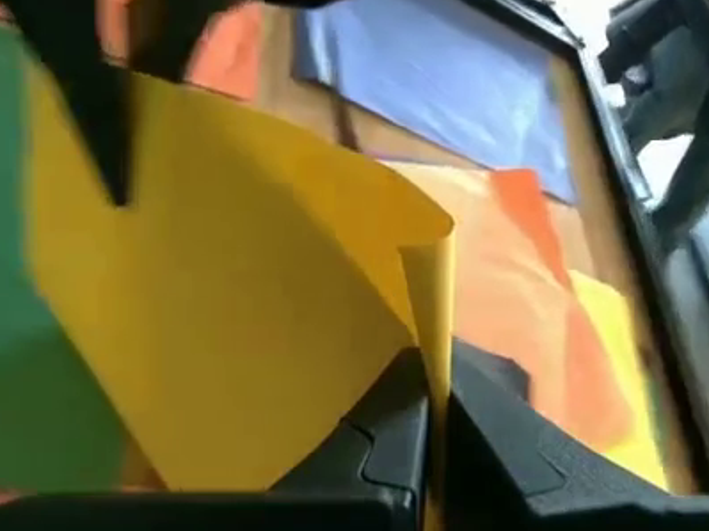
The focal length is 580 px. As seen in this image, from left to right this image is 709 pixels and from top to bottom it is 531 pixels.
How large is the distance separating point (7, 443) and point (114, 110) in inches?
5.89

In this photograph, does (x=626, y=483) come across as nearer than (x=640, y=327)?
Yes

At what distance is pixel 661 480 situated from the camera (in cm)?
41.3

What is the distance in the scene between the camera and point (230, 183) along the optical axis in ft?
0.481

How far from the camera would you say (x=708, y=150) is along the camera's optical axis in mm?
1767

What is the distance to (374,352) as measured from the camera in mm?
119

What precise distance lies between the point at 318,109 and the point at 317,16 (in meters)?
0.103

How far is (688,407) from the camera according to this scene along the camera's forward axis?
1.498 ft

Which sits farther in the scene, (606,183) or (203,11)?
(606,183)

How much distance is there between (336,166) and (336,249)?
18mm

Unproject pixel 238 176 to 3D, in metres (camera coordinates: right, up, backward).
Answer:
(-0.028, 0.022, -0.143)

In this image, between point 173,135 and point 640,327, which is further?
point 640,327

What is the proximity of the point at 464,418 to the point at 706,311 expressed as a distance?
8.586 ft

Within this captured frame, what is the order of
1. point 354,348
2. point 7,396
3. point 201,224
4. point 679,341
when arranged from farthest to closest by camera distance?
point 679,341
point 7,396
point 201,224
point 354,348

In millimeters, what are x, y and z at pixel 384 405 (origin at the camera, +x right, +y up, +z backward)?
(4, -19, -78)

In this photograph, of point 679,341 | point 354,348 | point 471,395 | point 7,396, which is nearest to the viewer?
point 471,395

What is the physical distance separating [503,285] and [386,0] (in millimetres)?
302

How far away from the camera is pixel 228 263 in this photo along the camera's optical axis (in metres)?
0.154

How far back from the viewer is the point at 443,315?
3.53 inches

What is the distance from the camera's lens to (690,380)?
1.536ft

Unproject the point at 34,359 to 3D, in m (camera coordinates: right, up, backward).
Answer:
(-0.140, -0.041, -0.256)

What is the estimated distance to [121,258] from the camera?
19.8 centimetres

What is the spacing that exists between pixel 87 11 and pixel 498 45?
21.15 inches
